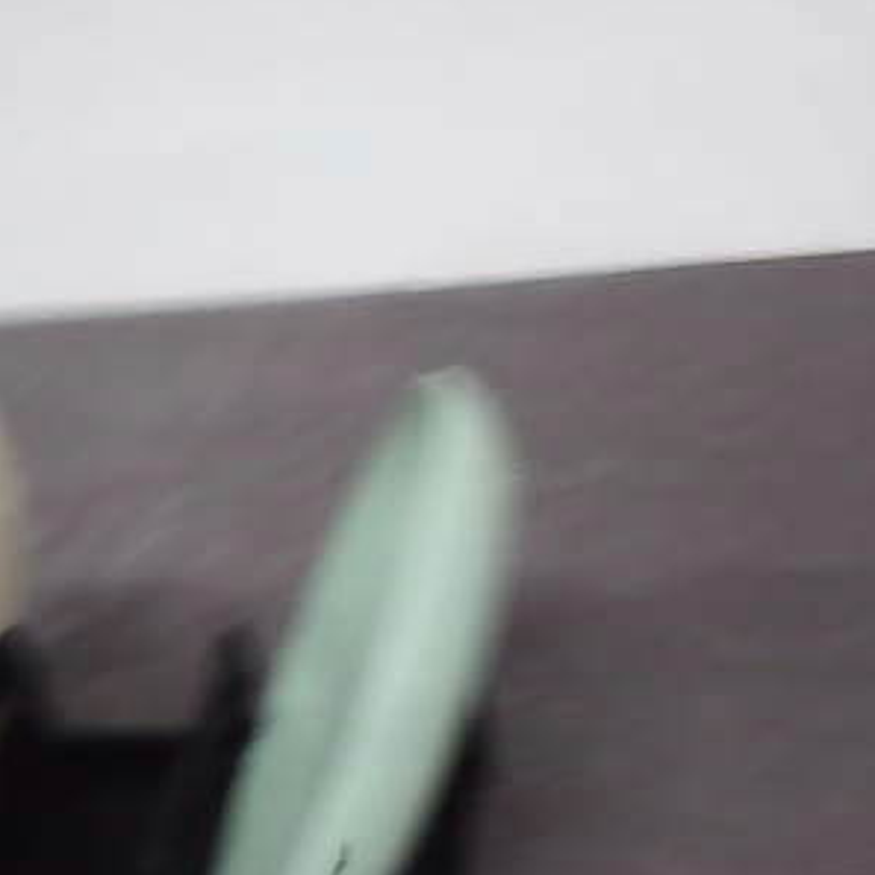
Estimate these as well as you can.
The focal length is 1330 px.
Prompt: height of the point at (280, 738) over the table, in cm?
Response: 3.4 cm

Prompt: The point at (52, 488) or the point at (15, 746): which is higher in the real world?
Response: the point at (15, 746)

